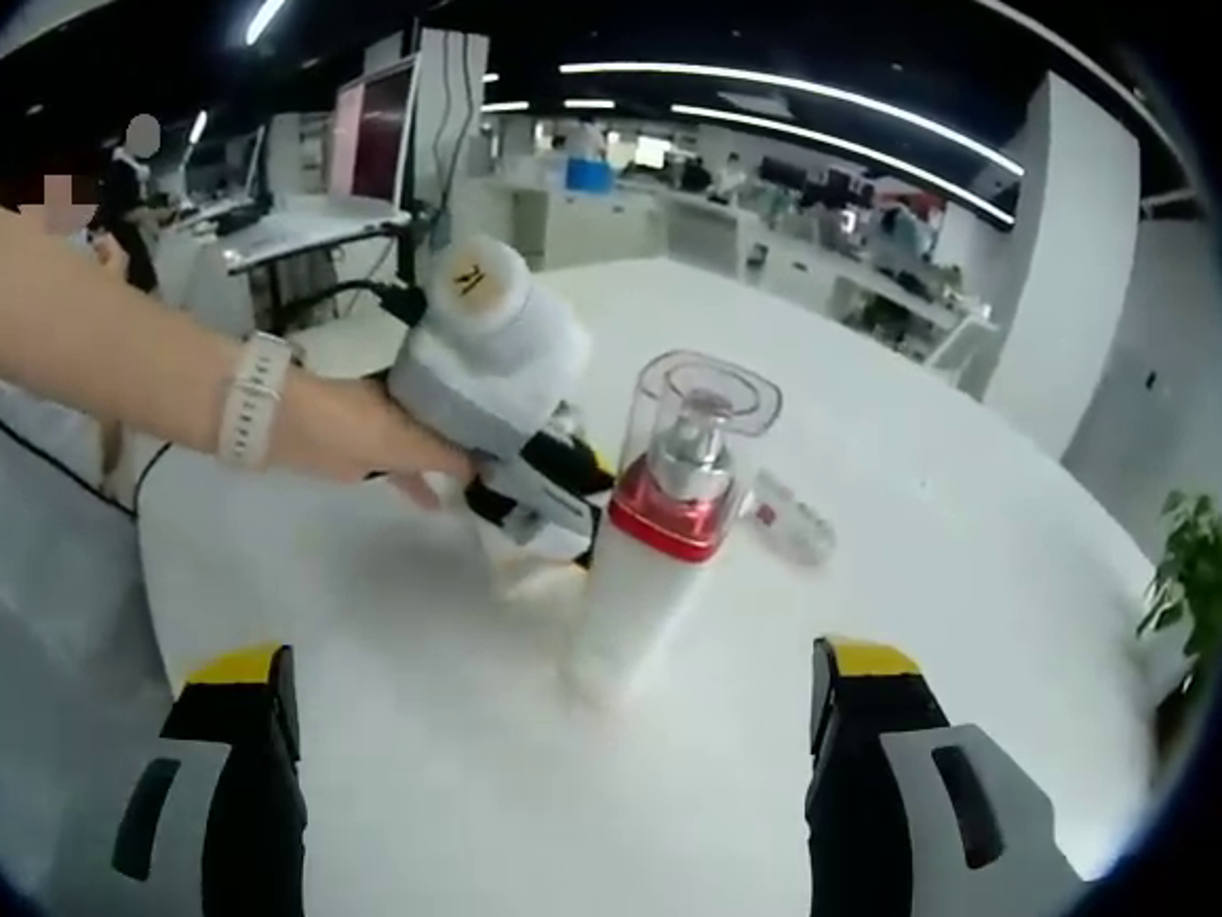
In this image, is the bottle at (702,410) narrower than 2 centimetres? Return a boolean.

False

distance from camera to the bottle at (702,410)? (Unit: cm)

I'd say 11 centimetres.

